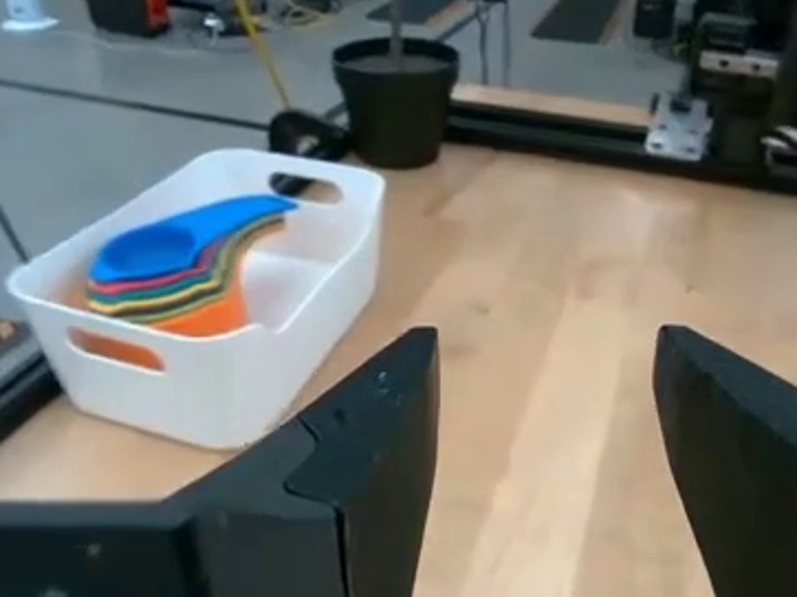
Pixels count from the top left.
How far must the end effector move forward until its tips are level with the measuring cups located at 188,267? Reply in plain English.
Measured along the approach axis, the fingertips are short of the measuring cups located at 188,267 by 0.260 metres.

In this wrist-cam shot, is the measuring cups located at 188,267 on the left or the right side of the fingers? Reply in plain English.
Aligning the TCP with the measuring cups located at 188,267 requires a shift to the left.

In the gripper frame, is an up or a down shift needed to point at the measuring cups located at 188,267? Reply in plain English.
In the gripper's frame, pointing straight at the measuring cups located at 188,267 requires the gripper to move down.

